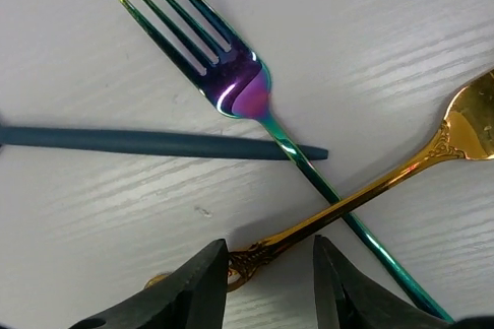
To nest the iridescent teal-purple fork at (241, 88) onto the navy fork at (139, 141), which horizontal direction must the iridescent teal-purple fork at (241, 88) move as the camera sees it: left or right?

Left.

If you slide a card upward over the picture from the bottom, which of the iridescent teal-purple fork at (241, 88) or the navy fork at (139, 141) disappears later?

The iridescent teal-purple fork.

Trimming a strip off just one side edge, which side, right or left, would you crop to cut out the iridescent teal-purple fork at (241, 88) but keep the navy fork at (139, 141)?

Right.

